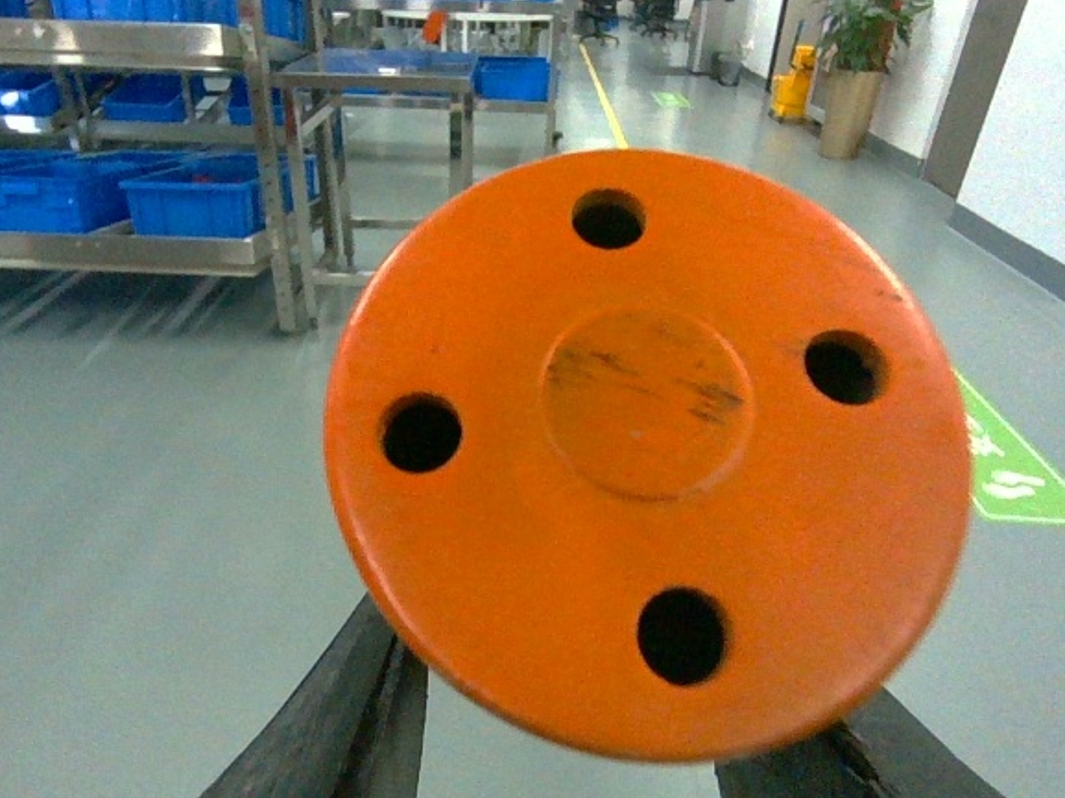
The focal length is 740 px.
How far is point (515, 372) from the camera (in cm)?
8.1
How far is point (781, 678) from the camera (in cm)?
6.9
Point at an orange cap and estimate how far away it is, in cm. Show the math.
Position in the image: (645, 447)
Opposite edges: (357, 309), (938, 600)
Span in pixels = √((938 − 357)² + (600 − 309)²) = 650 px
True span ≈ 6.5 cm
Depth = focal length × true span ÷ span in pixels = 740 × 6.5 ÷ 650 = 7.4 cm
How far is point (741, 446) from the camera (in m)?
0.08
